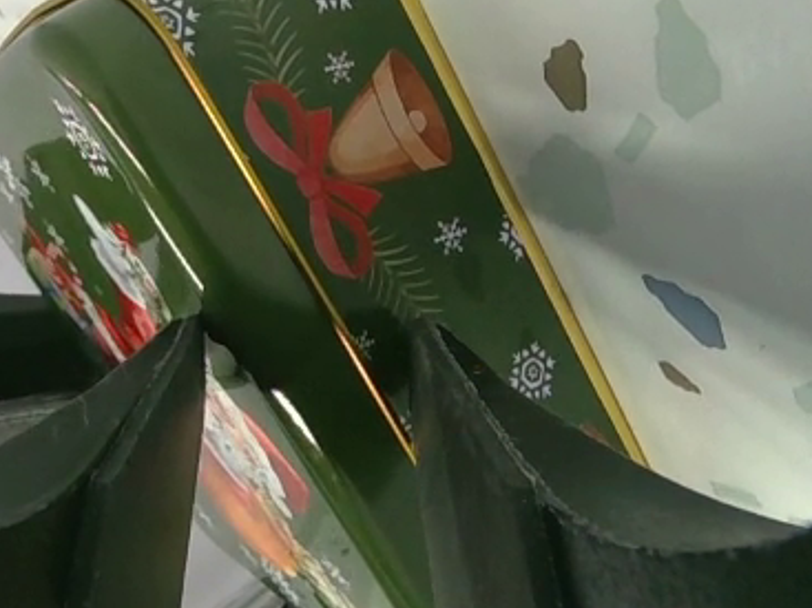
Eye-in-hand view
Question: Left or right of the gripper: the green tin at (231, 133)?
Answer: Left.

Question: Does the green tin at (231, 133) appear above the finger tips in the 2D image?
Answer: Yes.

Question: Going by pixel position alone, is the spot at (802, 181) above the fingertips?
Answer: Yes.

